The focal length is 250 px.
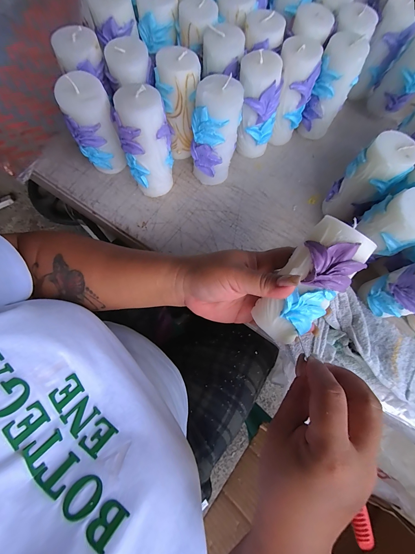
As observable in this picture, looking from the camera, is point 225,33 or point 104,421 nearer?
point 104,421

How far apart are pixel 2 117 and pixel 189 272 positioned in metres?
0.387

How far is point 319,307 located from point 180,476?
176mm

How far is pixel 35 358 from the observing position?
0.559ft

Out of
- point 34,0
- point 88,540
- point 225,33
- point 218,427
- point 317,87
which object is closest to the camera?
point 88,540

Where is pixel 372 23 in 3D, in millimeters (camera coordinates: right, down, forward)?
(199, -304, 296)

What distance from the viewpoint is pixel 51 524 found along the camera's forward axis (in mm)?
138

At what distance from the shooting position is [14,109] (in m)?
0.368

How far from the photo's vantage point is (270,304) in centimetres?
21.3

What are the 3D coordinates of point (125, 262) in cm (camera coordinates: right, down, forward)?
(-8.5, -1.5, 25.8)

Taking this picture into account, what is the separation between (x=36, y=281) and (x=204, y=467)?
0.335 m

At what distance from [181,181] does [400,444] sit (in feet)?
1.848

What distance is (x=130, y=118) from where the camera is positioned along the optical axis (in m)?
0.242

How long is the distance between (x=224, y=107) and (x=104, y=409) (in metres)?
0.296

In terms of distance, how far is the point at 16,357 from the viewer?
0.164 meters

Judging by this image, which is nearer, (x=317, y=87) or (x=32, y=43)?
(x=317, y=87)

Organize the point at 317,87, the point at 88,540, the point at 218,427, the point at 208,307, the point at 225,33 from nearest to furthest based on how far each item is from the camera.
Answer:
1. the point at 88,540
2. the point at 208,307
3. the point at 225,33
4. the point at 317,87
5. the point at 218,427

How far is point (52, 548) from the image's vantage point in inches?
5.16

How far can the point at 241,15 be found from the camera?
0.976ft

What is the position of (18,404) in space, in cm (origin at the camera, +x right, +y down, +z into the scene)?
(-11.7, 7.9, 15.5)

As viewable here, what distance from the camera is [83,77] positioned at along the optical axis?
0.244 meters

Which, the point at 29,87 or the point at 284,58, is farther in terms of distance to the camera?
the point at 29,87

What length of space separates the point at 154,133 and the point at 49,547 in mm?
316
